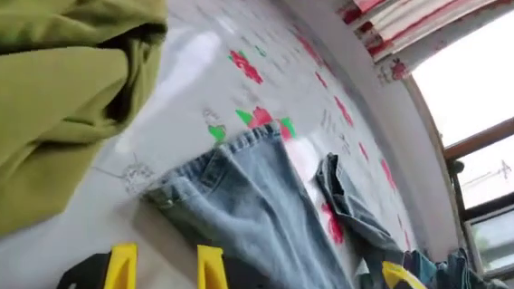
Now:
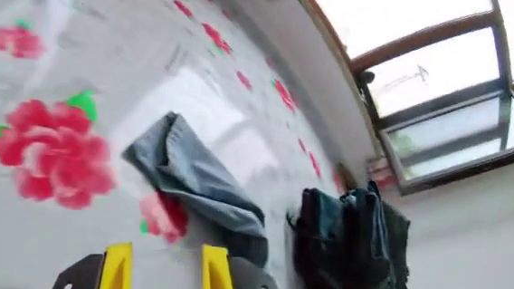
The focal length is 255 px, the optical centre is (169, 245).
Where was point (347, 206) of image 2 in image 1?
[440, 270]
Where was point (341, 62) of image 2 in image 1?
[437, 150]
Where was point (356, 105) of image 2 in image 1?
[447, 193]
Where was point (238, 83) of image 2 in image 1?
[360, 152]
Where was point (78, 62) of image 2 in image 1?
[279, 98]
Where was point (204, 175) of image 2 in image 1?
[356, 205]
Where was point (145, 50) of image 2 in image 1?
[309, 106]
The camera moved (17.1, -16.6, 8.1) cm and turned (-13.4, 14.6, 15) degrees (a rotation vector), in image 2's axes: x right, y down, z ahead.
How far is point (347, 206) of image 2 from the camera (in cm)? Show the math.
Same point in image 1: (440, 270)
Lens distortion: too large to triangulate
Depth by eye ≈ 64.3 cm
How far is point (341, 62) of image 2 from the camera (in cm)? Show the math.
Same point in image 1: (437, 150)
Lens distortion: too large to triangulate
Depth by eye ≈ 113.2 cm
